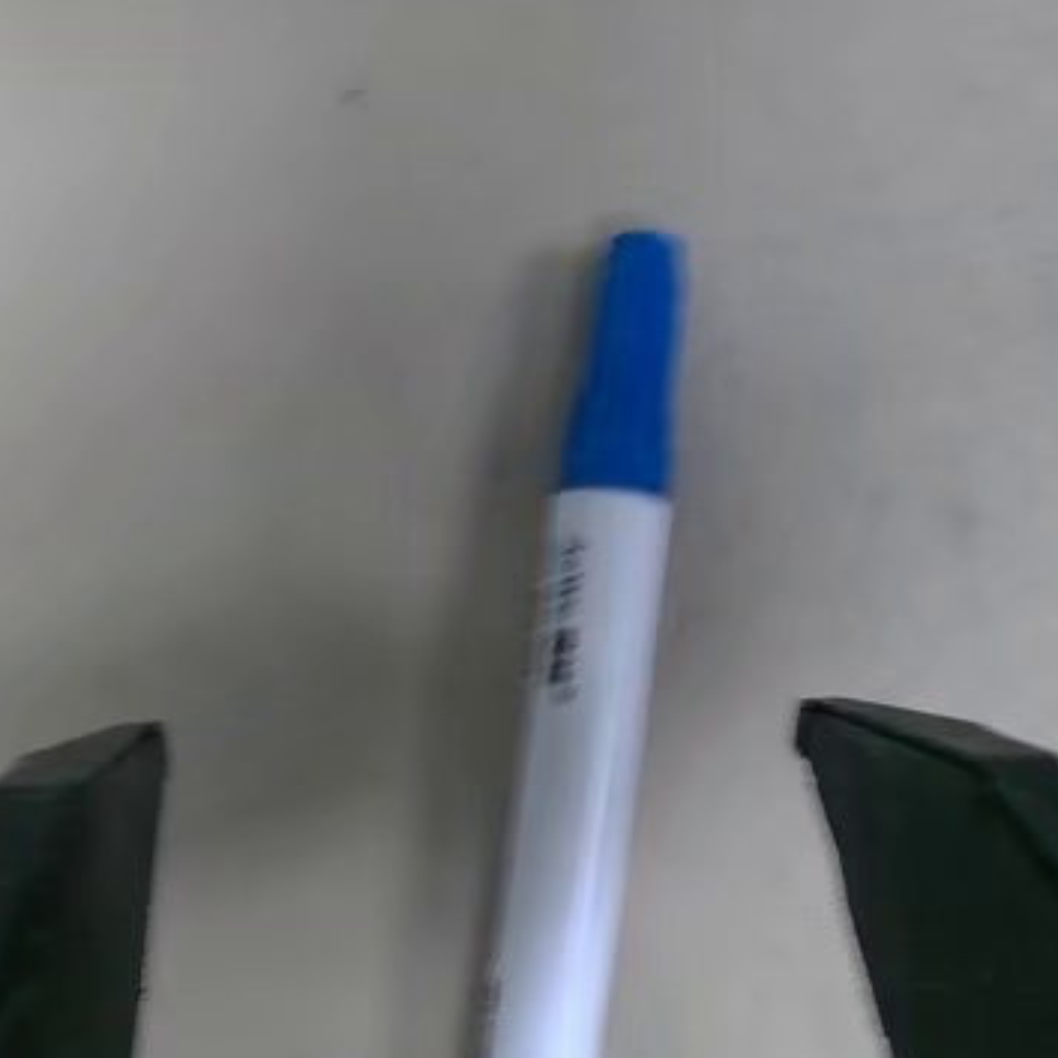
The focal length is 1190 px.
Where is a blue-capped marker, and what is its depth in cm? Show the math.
Position in the image: (552, 969)
Endpoints: (522, 755), (635, 770)
Apparent size = sqrt((635 - 522)**2 + (770 - 755)**2) = 114 px
True size ~ 1.3 cm
Depth = focal length * true size / apparent size = 1190 * 1.3 / 114 = 13.6 cm
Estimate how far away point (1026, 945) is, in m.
0.072
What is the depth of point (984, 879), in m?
0.076
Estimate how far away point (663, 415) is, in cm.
13.9
